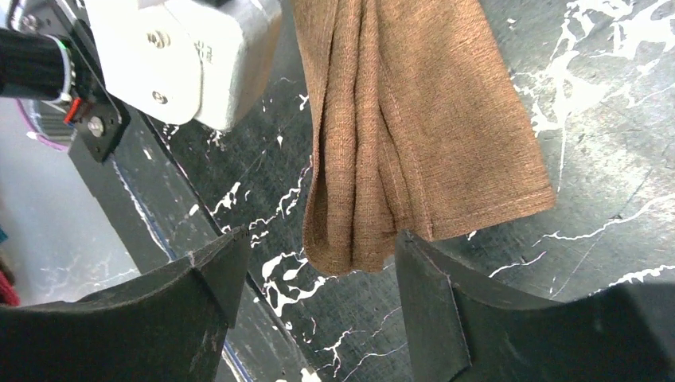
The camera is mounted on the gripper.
<question>Is the gripper's aim off the cloth at [427, 161] by no more than 0.03 meters? Answer yes or no.</question>
<answer>No.</answer>
<question>Estimate how much forward motion is left before the fingertips draw level with the cloth at [427, 161]. Use m. Tell me briefly.</question>
<answer>The cloth at [427, 161] is 0.051 meters ahead.</answer>
